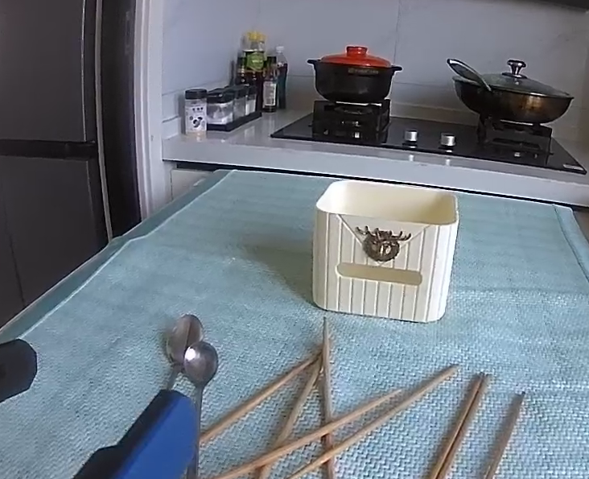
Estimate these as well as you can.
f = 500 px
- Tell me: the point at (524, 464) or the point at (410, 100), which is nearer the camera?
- The point at (524, 464)
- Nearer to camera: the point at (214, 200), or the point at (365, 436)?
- The point at (365, 436)
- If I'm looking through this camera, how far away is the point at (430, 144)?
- 1.171 m
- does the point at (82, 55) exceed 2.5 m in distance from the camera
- No
